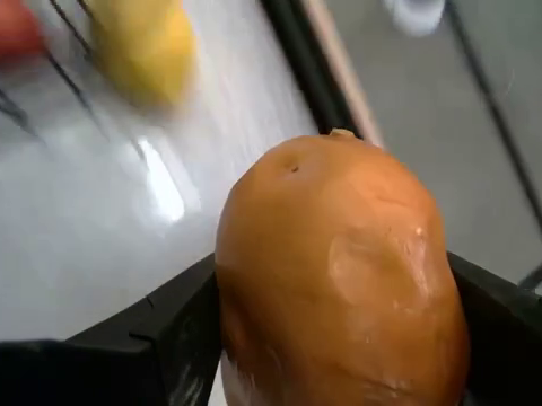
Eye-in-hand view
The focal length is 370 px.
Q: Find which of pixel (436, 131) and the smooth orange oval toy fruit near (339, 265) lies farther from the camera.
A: pixel (436, 131)
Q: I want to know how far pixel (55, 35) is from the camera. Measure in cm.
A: 19.3
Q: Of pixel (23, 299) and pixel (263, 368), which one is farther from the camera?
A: pixel (23, 299)
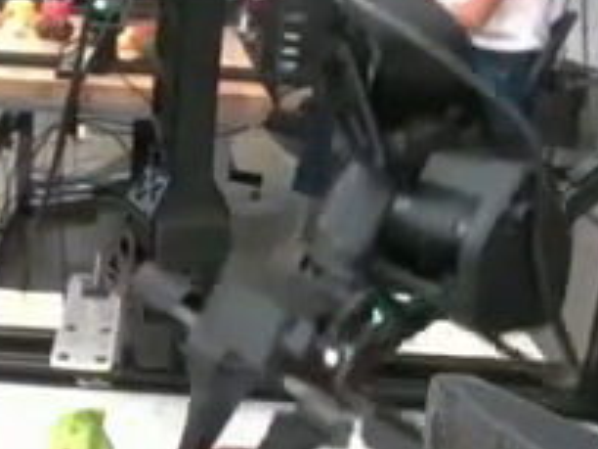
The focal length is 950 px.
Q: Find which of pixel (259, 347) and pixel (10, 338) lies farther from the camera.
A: pixel (10, 338)
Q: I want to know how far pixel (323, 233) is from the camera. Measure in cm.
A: 47.4
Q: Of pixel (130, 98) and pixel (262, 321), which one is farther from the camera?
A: pixel (130, 98)
